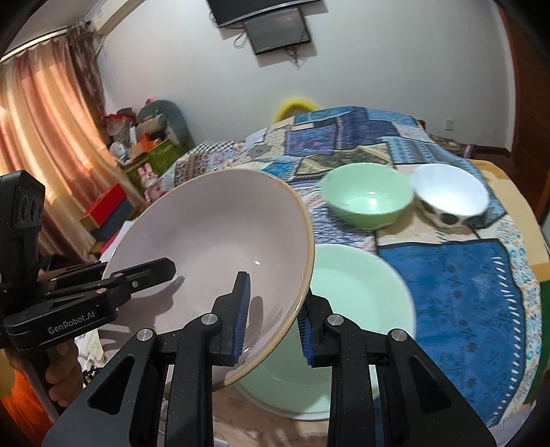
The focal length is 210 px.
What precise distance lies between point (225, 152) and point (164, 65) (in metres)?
1.191

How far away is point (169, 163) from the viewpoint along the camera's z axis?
4.808ft

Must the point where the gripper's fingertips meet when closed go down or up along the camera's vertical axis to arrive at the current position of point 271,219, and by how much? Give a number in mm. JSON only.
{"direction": "up", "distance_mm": 42}

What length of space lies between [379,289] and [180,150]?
5.775 ft

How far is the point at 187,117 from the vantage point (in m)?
1.533

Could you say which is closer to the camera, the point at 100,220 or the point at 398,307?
the point at 398,307

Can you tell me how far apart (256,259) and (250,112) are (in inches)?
62.77

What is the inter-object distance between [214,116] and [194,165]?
2.681 ft

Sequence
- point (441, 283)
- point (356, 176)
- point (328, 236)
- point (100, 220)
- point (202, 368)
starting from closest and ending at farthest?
1. point (202, 368)
2. point (441, 283)
3. point (328, 236)
4. point (356, 176)
5. point (100, 220)

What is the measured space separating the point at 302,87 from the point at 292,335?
1.535m

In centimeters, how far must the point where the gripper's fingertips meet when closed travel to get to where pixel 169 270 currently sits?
8.0

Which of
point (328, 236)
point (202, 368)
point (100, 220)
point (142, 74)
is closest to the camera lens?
point (202, 368)

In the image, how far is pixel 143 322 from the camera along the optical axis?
0.127 m

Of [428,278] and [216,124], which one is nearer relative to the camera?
[428,278]

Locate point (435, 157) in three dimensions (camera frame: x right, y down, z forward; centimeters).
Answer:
(41.7, -17.7, 38.9)

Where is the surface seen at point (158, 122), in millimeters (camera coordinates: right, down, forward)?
(-876, -842, 1374)

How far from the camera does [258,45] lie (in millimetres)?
1007

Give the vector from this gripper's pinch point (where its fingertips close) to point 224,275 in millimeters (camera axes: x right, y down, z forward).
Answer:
(-34, -2, 24)

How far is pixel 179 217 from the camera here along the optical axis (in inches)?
6.68

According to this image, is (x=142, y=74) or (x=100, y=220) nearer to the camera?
(x=100, y=220)

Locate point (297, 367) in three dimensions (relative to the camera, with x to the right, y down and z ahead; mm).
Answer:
(27, 130, 167)

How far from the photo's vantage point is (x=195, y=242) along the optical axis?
0.171m

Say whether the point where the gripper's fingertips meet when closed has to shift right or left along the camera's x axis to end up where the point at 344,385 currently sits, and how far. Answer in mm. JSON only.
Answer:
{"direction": "right", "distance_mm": 20}

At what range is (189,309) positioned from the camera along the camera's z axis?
0.481 ft

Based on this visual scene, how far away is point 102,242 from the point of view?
0.832 m

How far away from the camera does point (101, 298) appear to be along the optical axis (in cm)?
8.2

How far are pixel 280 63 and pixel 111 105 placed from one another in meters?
1.726
